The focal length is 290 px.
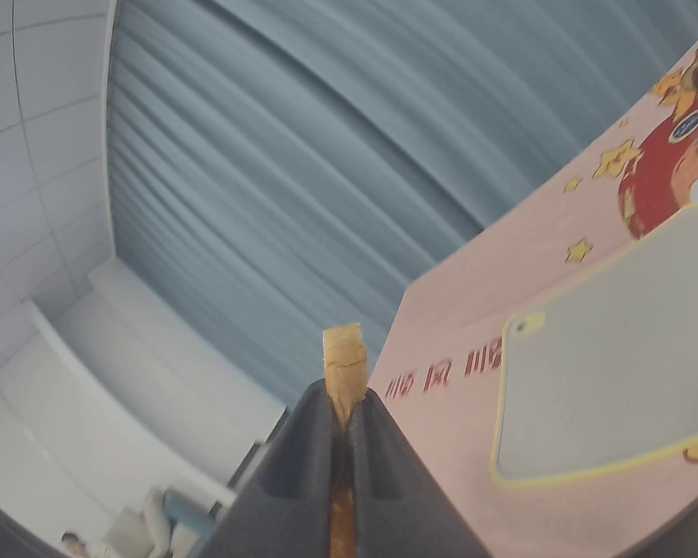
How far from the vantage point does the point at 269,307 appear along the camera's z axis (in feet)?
6.650

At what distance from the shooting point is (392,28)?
0.731 meters

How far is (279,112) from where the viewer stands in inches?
41.82

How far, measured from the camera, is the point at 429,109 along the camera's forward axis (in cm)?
85.6

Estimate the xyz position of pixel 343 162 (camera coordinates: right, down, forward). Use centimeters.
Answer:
(-2.0, -46.4, 109.6)

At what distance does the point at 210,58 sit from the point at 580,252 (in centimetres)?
149.8

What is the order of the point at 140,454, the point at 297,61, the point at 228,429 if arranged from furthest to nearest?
the point at 228,429, the point at 140,454, the point at 297,61

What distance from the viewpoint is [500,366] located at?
0.306m

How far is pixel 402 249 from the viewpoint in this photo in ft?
4.133

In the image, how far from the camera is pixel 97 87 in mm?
1305

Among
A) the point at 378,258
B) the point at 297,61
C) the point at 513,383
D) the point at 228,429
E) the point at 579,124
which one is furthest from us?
the point at 228,429

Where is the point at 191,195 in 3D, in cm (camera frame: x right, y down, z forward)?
(-99.4, -50.5, 163.4)

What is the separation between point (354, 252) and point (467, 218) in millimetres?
552

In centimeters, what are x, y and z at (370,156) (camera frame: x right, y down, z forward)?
(8.1, -45.6, 102.8)

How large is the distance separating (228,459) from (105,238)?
2791 mm

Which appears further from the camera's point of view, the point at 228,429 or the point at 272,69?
the point at 228,429

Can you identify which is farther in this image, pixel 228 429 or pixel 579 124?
pixel 228 429

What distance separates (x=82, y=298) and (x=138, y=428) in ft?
5.880

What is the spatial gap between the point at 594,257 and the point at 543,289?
0.234 feet

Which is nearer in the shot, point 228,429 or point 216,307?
point 216,307

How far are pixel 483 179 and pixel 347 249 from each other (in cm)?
69.5

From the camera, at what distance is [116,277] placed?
2.888m

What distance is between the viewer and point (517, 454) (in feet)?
0.696
